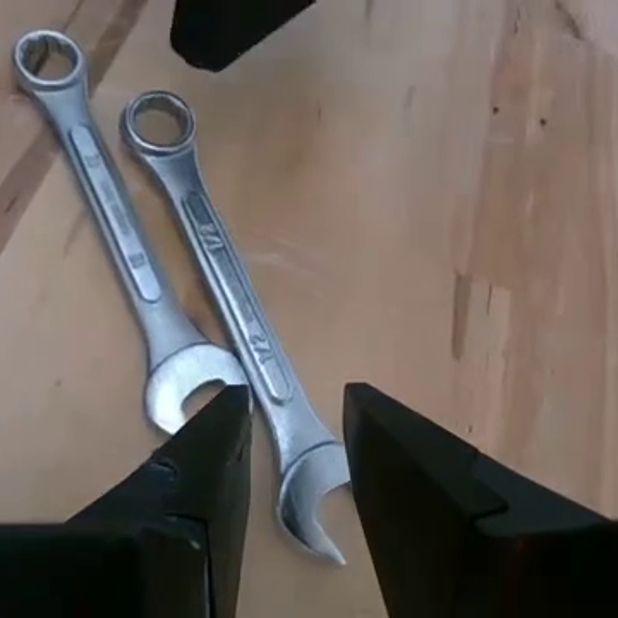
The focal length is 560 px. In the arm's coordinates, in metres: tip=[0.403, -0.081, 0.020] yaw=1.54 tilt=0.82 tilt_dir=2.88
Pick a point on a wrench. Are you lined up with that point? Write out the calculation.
Wrench: pixel (193, 363)
Spot straight below the gripper: (266, 436)
Gap right in the image ≈ -0.018 m
Gap up in the image ≈ 0.016 m
Image right, in the arm's axes = (cos(yaw), sin(yaw)) = (cos(1.54), sin(1.54)) = (0.031, 1.000)
Image up, in the arm's axes = (-sin(yaw), cos(yaw)) = (-1.000, 0.031)
Move = gap right · image right + gap up · image up = -0.018 · (0.031, 1.000) + 0.016 · (-1.000, 0.031) = (-0.017, -0.018) m
New position = tip + move = (0.403, -0.081) + (-0.017, -0.018) = (0.386, -0.099) m
Length of the move = √((-0.017)² + (-0.018)²) = 0.025 m
Lined up (within 0.02 m)? 0.025 ≥ 0.02, so no
